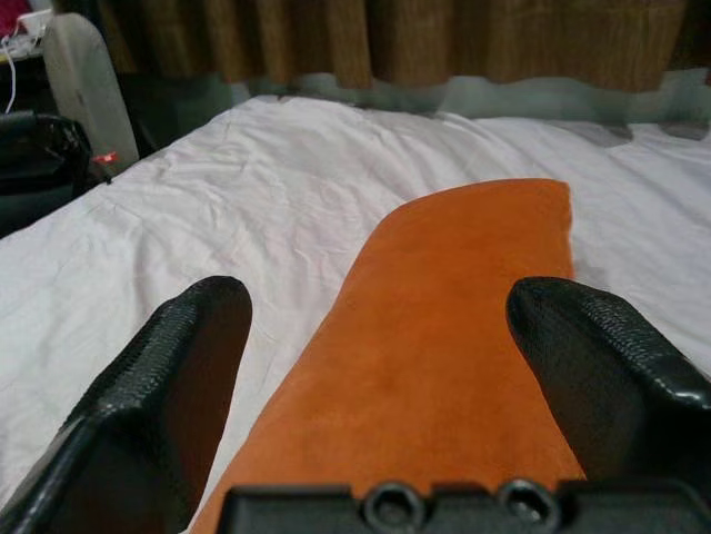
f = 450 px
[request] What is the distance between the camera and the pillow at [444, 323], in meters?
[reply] The depth is 0.293 m.
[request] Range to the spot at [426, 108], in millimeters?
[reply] The camera is 1033 mm from the spot at [426, 108].
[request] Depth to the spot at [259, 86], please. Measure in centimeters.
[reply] About 115.4 cm.
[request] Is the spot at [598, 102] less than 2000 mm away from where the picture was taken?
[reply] Yes
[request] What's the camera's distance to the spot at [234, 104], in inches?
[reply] It's about 48.2 in away.
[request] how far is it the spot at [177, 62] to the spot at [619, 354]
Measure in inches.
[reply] It comes to 51.6 in.
